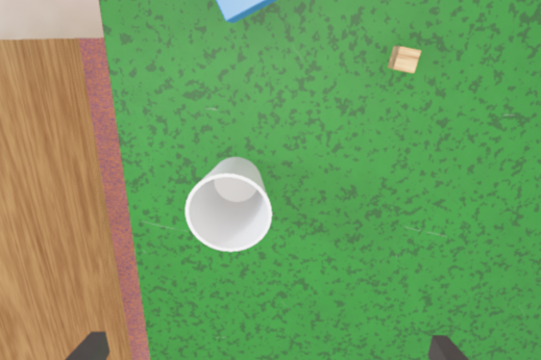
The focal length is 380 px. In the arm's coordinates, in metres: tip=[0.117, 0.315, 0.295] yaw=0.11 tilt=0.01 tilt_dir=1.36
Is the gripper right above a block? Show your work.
Block: at (403, 58)
Where the gripper would land: (270, 115)
Gap right in the picture ≈ 0.139 m
Gap up in the picture ≈ 0.064 m
Picture right, in the arm's axes = (cos(yaw), sin(yaw)) = (cos(0.11), sin(0.11)) = (0.994, 0.110)
Picture up, in the arm's axes = (-sin(yaw), cos(yaw)) = (-0.110, 0.994)
Move = gap right × picture right + gap up × picture up = 0.139 × (0.994, 0.110) + 0.064 × (-0.110, 0.994) = (0.131, 0.079) m
Goal = tip + move = (0.117, 0.315) + (0.131, 0.079) = (0.248, 0.394) m
Distance to move = √(0.131² + 0.079²) = 0.153 m
Lined up (within 0.02 m)? 0.153 ≥ 0.02, so no
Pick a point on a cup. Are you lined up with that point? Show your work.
Cup: at (229, 206)
Where the gripper would land: (270, 115)
Gap right in the picture ≈ -0.049 m
Gap up in the picture ≈ -0.111 m
Picture right, in the arm's axes = (cos(yaw), sin(yaw)) = (cos(0.11), sin(0.11)) = (0.994, 0.110)
Picture up, in the arm's axes = (-sin(yaw), cos(yaw)) = (-0.110, 0.994)
Move = gap right × picture right + gap up × picture up = -0.049 × (0.994, 0.110) + (-0.111) × (-0.110, 0.994) = (-0.036, -0.116) m
Goal = tip + move = (0.117, 0.315) + (-0.036, -0.116) = (0.081, 0.199) m
Distance to move = √((-0.036)² + (-0.116)²) = 0.121 m
Lined up (within 0.02 m)? 0.121 ≥ 0.02, so no
